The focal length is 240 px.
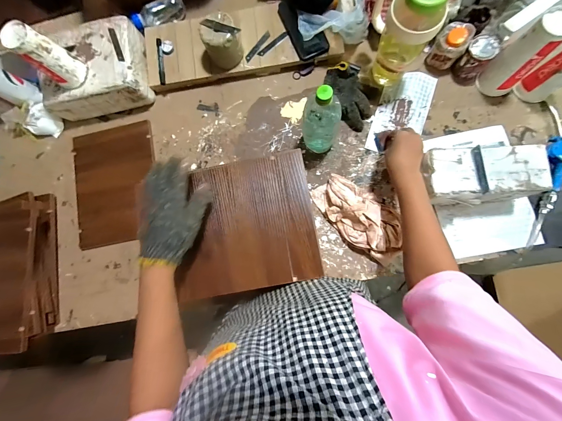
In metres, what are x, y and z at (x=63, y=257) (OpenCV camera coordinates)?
(-0.607, 0.131, 0.675)

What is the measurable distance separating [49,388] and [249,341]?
217.5cm

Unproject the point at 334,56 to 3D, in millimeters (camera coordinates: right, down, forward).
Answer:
(143, -413, 647)

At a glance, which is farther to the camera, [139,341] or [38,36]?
[38,36]

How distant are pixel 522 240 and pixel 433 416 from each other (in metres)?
0.634

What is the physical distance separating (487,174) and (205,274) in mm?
598

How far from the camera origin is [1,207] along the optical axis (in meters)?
0.647

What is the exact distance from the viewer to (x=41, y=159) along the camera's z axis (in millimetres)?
720

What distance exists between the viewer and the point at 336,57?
64.9 cm

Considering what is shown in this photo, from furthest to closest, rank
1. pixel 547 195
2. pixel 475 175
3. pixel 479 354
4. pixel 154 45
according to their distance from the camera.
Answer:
pixel 154 45 > pixel 547 195 > pixel 475 175 > pixel 479 354

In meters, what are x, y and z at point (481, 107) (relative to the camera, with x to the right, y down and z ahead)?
(0.533, -0.273, 0.642)

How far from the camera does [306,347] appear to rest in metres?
0.252

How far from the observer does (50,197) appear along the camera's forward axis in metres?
0.684

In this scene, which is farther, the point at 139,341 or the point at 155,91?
the point at 155,91

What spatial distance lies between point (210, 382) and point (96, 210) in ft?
2.135

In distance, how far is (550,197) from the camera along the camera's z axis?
581mm

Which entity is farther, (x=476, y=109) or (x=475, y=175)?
(x=476, y=109)

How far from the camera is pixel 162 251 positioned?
1.142ft

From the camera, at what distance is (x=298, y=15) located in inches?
24.44

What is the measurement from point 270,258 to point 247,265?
4.3cm

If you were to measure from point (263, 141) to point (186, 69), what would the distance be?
29.0cm

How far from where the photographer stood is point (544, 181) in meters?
0.495

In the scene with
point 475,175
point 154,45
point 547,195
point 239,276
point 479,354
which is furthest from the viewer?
point 154,45
